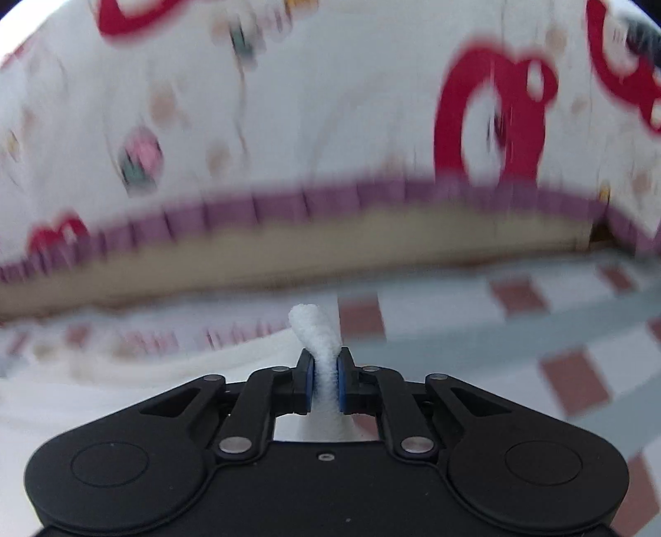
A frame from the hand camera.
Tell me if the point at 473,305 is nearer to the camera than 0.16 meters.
no
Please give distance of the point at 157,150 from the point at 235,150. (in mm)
about 96 millimeters
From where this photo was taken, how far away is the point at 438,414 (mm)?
about 73 millimeters
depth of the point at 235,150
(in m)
about 0.295 meters
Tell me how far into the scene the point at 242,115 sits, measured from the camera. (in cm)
about 27.6 centimeters
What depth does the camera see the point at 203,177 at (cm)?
about 30.9 centimeters
